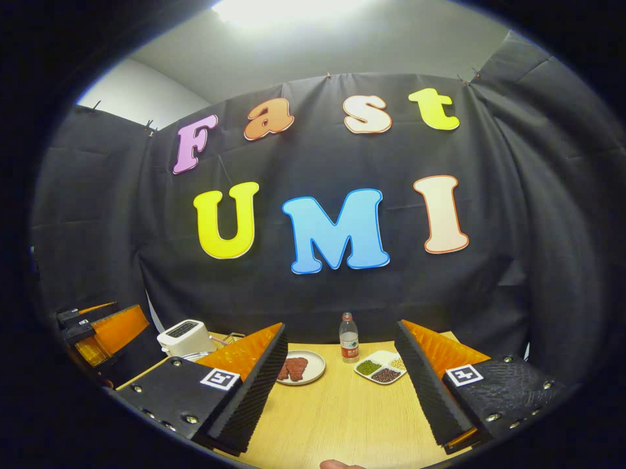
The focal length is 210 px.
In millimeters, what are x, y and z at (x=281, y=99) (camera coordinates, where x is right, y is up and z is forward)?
(-170, 710, 779)

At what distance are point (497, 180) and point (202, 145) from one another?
1326 millimetres

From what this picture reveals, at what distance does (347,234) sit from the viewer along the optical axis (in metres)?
0.71

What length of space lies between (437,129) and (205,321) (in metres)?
1.39

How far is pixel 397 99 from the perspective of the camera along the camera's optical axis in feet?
2.22

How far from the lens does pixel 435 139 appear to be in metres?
0.64

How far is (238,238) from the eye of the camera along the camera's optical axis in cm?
78.1

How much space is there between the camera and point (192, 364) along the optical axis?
0.07 m

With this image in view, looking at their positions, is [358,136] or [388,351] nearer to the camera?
[388,351]

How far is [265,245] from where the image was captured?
30.41 inches

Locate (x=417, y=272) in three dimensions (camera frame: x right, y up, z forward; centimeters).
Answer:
(36.2, -15.1, 65.2)

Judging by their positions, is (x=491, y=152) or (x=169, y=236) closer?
(x=491, y=152)

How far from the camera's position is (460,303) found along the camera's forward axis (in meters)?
0.60

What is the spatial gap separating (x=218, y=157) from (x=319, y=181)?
1.629 feet

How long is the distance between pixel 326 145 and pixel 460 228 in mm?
607

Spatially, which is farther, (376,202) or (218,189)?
(218,189)

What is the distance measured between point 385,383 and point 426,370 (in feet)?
1.84

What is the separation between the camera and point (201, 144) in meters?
0.84

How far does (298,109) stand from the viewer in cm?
75.4

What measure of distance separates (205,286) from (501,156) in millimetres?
1438

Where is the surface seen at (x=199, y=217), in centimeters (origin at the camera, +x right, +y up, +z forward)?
(-49.2, 8.6, 81.0)
